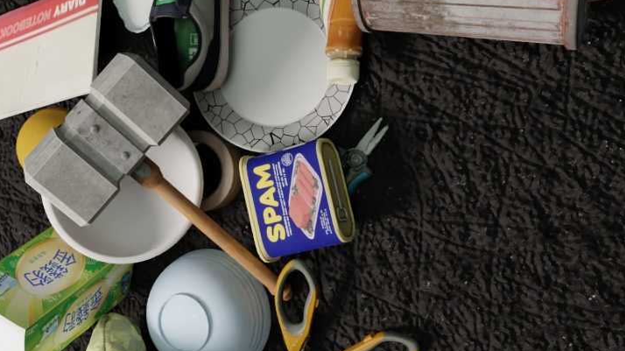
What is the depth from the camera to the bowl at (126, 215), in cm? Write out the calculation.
Edges: (56, 232), (199, 158)
Actual size parallel to the image plane ≈ 18.1 cm
Size in the image = sqrt((199 - 56)^2 + (232 - 158)^2) = 161 px
Focal length ≈ 800 px
Distance = focal length * actual size / size in the image = 800 * 18.1 / 161 = 89.9 cm
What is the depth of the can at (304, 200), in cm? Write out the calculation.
Edges: (286, 148), (311, 250)
Actual size parallel to the image plane ≈ 11.0 cm
Size in the image = sqrt((311 - 286)^2 + (250 - 148)^2) = 105 px
Distance = focal length * actual size / size in the image = 800 * 11.0 / 105 = 83.8 cm
